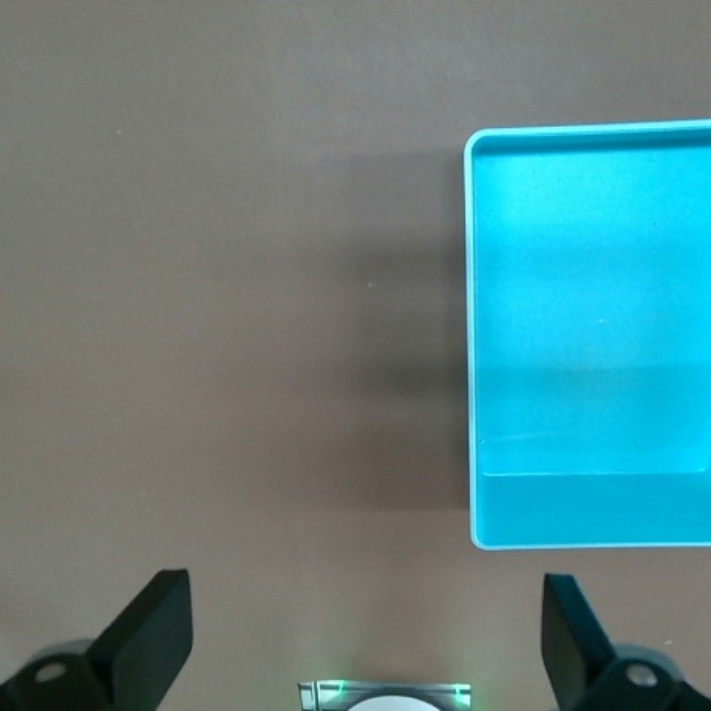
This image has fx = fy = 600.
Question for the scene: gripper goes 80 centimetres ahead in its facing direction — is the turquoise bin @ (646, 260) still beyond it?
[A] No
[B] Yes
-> A
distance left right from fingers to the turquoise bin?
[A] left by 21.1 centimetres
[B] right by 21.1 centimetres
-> B
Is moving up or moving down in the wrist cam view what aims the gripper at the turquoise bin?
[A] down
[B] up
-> B
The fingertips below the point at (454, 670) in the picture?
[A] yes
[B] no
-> B
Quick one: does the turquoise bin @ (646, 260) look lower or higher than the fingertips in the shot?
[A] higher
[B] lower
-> A
